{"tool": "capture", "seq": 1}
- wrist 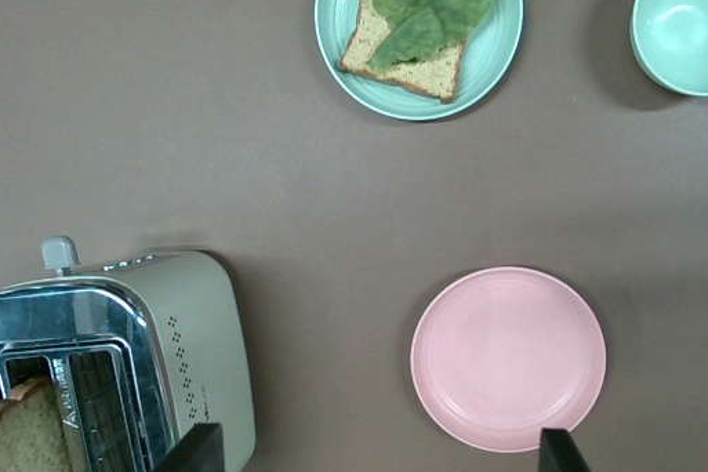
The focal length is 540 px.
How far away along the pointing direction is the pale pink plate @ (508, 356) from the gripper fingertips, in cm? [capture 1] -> 39.6cm
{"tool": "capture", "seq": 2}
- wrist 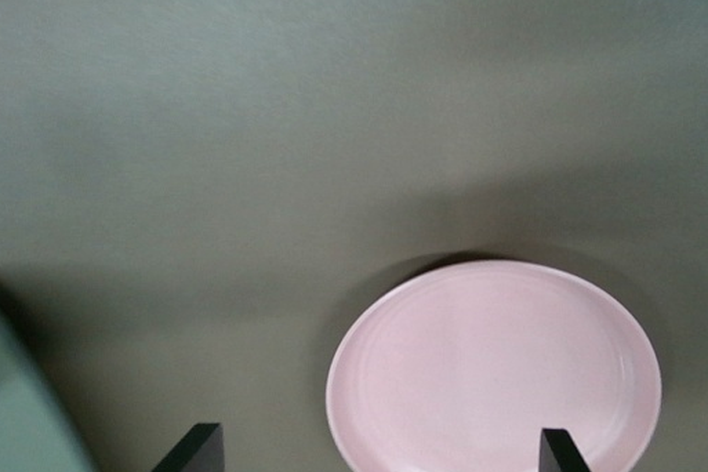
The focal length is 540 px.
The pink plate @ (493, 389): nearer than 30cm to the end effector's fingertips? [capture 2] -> yes
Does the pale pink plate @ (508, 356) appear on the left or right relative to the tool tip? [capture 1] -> right
